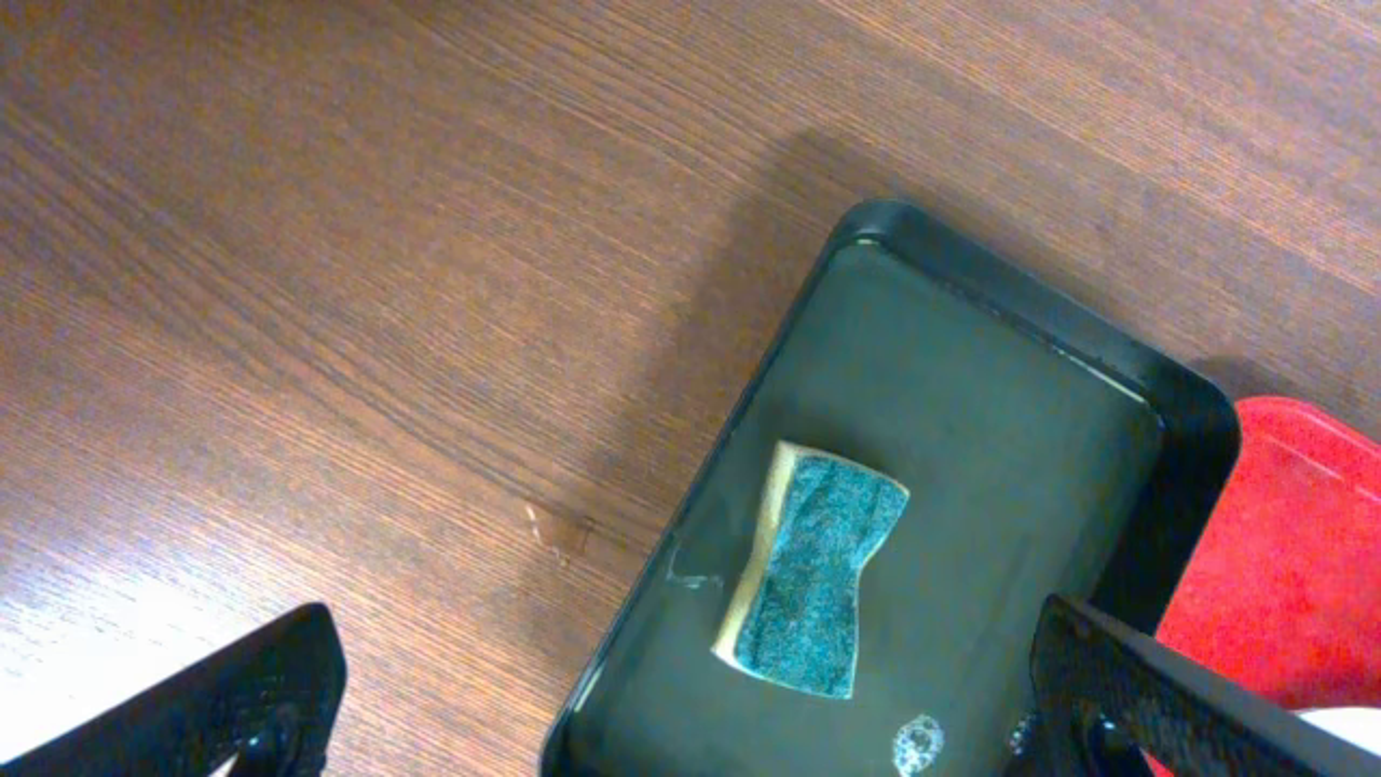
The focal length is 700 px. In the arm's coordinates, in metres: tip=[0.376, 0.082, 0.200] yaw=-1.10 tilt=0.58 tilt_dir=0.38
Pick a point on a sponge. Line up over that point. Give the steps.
Sponge: at (831, 508)
Going straight down, the gripper lands at: (661, 530)
Error right in the image ≈ 0.067 m
Error up in the image ≈ 0.010 m
Image right, in the arm's axes = (cos(yaw), sin(yaw)) = (cos(-1.10), sin(-1.10)) = (0.454, -0.891)
Image up, in the arm's axes = (-sin(yaw), cos(yaw)) = (0.891, 0.454)
Move = error right · image right + error up · image up = 0.067 · (0.454, -0.891) + 0.010 · (0.891, 0.454) = (0.039, -0.055) m
Target = tip + move = (0.376, 0.082) + (0.039, -0.055) = (0.415, 0.027) m
Distance to move = √(0.039² + (-0.055)²) = 0.067 m
Lined up before the move (within 0.02 m)? 0.067 ≥ 0.02, so no
